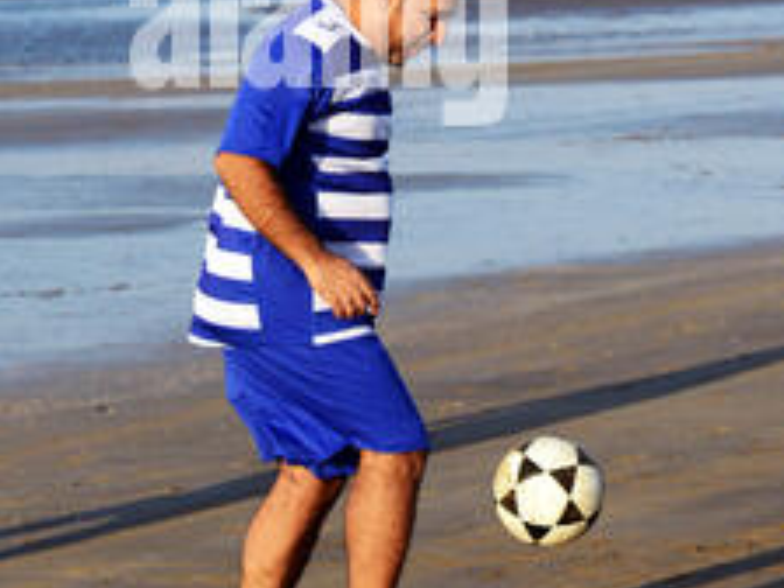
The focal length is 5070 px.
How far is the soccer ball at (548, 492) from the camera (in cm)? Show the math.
Endpoints: (548, 435), (548, 548)
Physical size ≈ 31.1 cm
Apparent size = 548 - 435 = 113 px
Distance from the camera = focal length × physical size / apparent size = 5070 × 31.1 / 113 = 1395.4 cm
